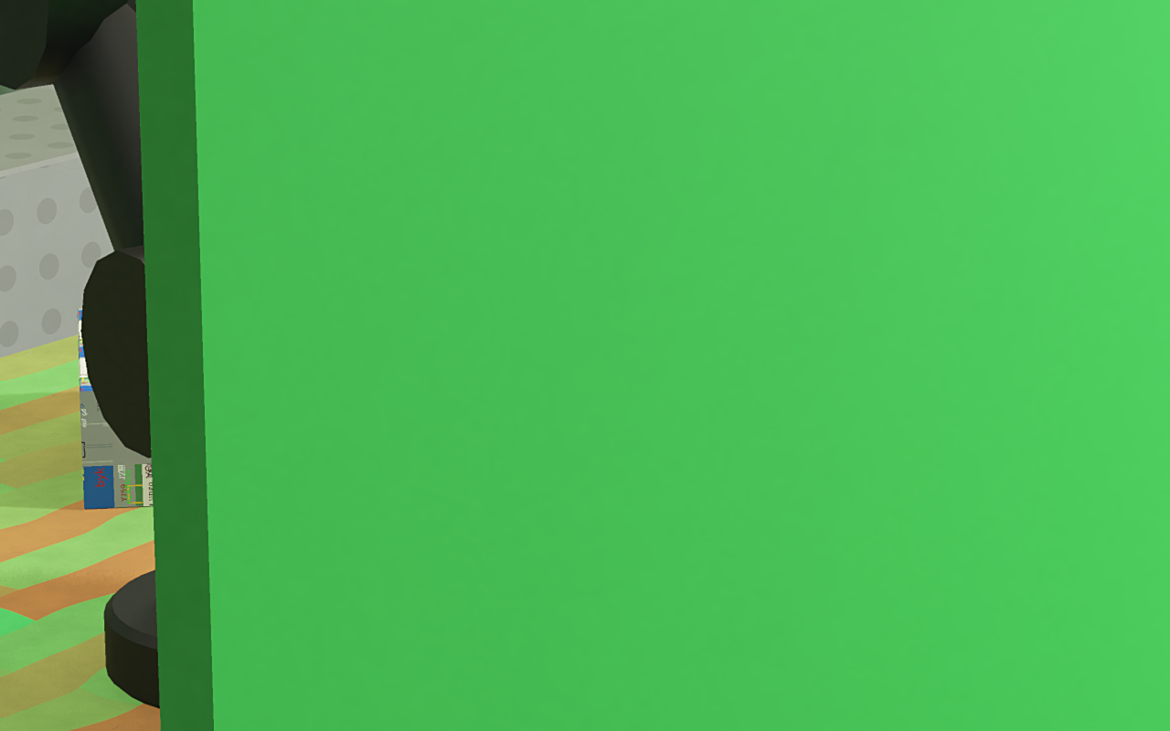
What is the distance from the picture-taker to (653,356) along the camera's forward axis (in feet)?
3.437

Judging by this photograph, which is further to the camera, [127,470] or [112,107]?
[127,470]

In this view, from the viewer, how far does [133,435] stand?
1598 millimetres

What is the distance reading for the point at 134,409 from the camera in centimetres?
159.3

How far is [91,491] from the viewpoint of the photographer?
1871mm

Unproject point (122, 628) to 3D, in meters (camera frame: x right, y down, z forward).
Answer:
(-0.211, 0.120, 1.622)

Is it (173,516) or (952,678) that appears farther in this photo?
(952,678)

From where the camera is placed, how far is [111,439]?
6.118 ft

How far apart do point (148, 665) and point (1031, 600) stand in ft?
1.659

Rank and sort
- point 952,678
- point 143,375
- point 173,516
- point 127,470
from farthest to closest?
point 127,470, point 143,375, point 952,678, point 173,516

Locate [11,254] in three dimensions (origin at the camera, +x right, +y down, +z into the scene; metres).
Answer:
(-0.503, -0.097, 3.124)

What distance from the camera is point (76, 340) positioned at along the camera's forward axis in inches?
85.42

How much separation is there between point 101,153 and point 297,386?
0.705 meters

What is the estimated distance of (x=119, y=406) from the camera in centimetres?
160.4

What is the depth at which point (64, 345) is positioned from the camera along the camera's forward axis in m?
2.159

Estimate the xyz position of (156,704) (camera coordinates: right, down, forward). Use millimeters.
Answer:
(-194, 154, 1612)

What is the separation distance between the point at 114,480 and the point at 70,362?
0.883ft

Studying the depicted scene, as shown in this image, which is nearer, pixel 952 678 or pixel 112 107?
pixel 952 678

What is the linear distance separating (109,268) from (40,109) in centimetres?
177.5

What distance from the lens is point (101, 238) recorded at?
3.205m

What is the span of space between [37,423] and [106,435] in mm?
162

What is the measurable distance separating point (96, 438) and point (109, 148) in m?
0.294

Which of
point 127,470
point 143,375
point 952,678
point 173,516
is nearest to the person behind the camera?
point 173,516
